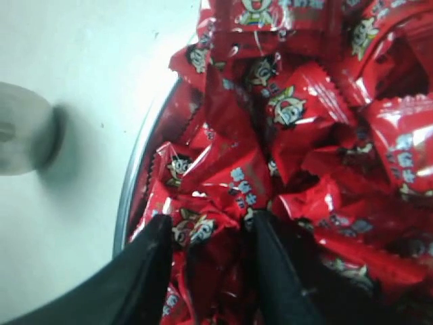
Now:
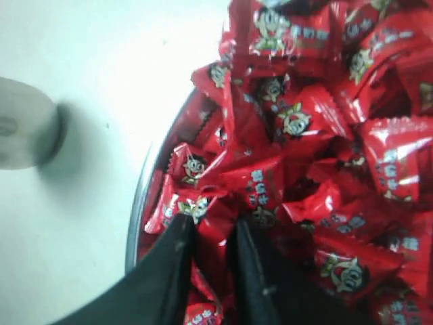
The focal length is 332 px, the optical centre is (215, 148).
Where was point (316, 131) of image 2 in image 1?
[312, 119]
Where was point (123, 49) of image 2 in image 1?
[115, 43]
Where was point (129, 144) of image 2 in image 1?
[124, 144]
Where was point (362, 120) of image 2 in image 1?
[367, 101]
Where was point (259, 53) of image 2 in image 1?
[242, 29]
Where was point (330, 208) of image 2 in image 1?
[330, 208]
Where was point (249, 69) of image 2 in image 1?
[234, 49]
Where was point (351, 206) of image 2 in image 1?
[354, 208]
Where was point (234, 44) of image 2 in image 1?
[214, 21]
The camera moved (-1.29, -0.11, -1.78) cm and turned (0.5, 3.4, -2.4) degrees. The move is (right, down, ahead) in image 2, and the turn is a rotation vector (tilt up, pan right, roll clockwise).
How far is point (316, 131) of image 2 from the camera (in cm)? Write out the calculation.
In image 1: (312, 119)
Lens distortion: small
Corrected for the turn = (312, 119) rotated by (-0.5, -3.4, 2.4) degrees = (292, 126)
Disparity in x = 292 - 316 = -24 px
Pixels from centre = 292 - 215 = 77 px
Depth = (focal length * move right - pixels from centre * move ahead) / disparity = (332 * (-1.29) - 77 * (-1.78)) / (-24) = (-428.28 - (-137.06)) / (-24) = -291.22 / (-24) = 12.1 cm
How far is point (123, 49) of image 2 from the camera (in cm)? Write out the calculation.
In image 1: (115, 43)
Lens distortion: small
Corrected for the turn = (115, 43) rotated by (-0.5, -3.4, 2.4) degrees = (98, 40)
Disparity in x = 98 - 123 = -25 px
Pixels from centre = 98 - 215 = -117 px
Depth = (focal length * move right - pixels from centre * move ahead) / disparity = (332 * (-1.29) - (-117) * (-1.78)) / (-25) = (-428.28 - 208.26) / (-25) = -636.54 / (-25) = 25.5 cm
